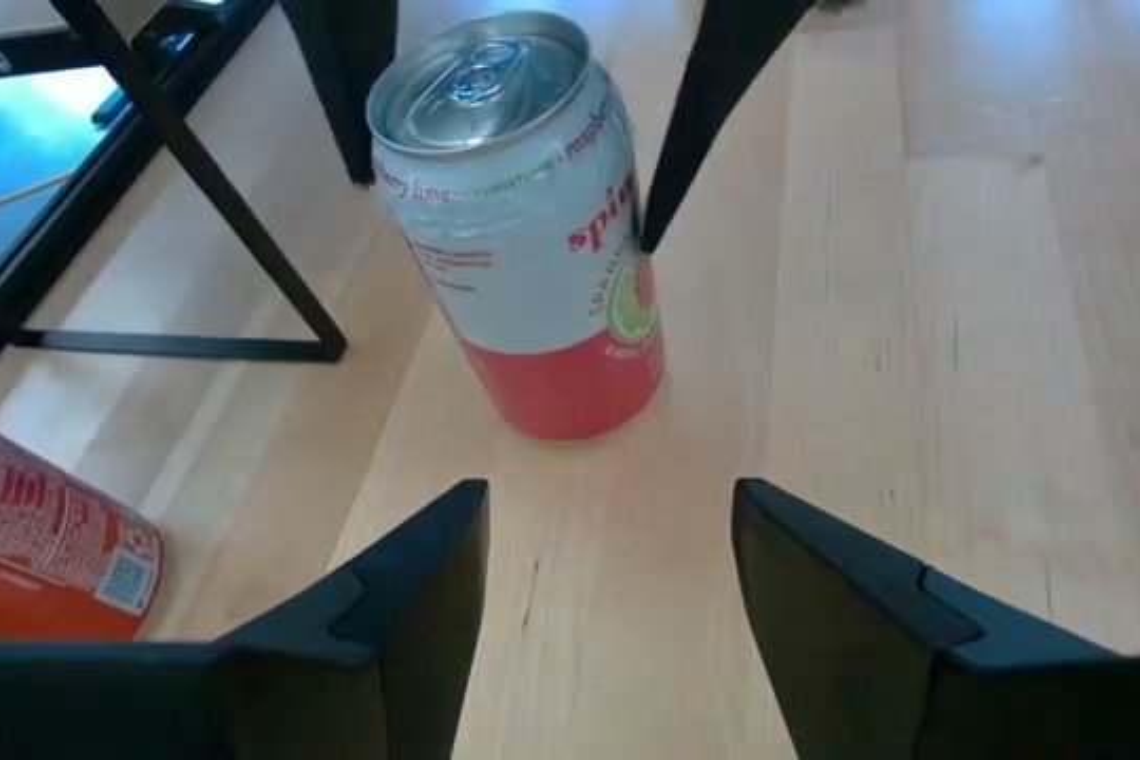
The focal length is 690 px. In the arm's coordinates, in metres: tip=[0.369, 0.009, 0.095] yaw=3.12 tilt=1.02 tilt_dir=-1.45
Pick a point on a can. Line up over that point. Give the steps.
Can: pixel (499, 115)
Spot straight below the gripper: (664, 676)
Offset right in the picture ≈ -0.016 m
Offset up in the picture ≈ 0.086 m
Picture right, in the arm's axes = (cos(yaw), sin(yaw)) = (cos(3.12), sin(3.12)) = (-1.000, 0.022)
Picture up, in the arm's axes = (-sin(yaw), cos(yaw)) = (-0.022, -1.000)
Move = offset right · picture right + offset up · picture up = -0.016 · (-1.000, 0.022) + 0.086 · (-0.022, -1.000) = (0.014, -0.086) m
Target = tip + move = (0.369, 0.009) + (0.014, -0.086) = (0.383, -0.077) m
Distance to move = √(0.014² + (-0.086)²) = 0.087 m
Already lined up (within 0.02 m)? 0.087 ≥ 0.02, so no
